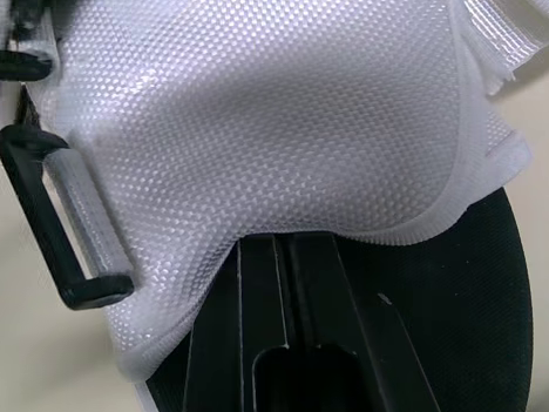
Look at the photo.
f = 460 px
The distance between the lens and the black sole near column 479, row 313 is 98mm.
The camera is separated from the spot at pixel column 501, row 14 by 93mm.
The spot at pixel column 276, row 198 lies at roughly 76mm from the camera.
